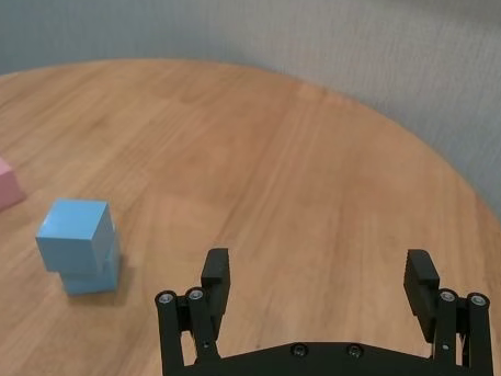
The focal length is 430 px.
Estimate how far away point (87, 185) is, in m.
0.351
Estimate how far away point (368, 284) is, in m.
0.297
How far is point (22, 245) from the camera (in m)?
0.298
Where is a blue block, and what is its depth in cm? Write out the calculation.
Location: (76, 232)
Endpoints: (38, 233), (112, 239)
Span in the image = √((112 − 38)² + (239 − 233)²) = 74 px
True span ≈ 4.1 cm
Depth = focal length × true span / span in the image = 430 × 4.1 / 74 = 23.8 cm
